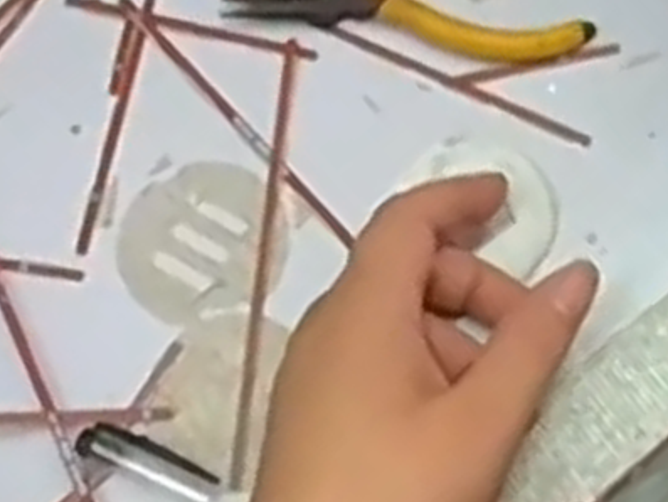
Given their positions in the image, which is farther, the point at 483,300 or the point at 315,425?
the point at 483,300

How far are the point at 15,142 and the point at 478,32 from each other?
0.520ft

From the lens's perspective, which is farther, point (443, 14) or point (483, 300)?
point (443, 14)

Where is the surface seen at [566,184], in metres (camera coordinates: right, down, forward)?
(0.075, -0.022, 0.415)

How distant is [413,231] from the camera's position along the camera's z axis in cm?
36.4

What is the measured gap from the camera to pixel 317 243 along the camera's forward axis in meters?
0.42

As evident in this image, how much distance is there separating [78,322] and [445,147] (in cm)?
12.9

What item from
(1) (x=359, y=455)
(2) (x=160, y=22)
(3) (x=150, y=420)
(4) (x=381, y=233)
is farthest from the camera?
(2) (x=160, y=22)

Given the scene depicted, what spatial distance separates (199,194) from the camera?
0.43 meters

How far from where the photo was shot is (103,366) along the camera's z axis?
1.355ft

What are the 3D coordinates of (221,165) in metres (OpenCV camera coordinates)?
(-0.037, -0.028, 0.432)

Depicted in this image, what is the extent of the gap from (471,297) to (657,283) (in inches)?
2.33

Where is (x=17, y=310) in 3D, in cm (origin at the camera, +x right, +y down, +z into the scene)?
(-9.8, 1.9, 42.0)

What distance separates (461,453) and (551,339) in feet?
0.15

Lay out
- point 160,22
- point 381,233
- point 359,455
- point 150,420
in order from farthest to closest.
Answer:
point 160,22 > point 150,420 > point 381,233 > point 359,455

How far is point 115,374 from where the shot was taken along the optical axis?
0.41 metres

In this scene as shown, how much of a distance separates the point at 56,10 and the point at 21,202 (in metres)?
0.07

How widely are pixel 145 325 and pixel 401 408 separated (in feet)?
0.41

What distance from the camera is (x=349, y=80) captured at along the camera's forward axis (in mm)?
435

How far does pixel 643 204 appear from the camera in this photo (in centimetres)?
40.9

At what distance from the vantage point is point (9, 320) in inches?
16.49

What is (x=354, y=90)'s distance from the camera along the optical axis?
43.4 centimetres
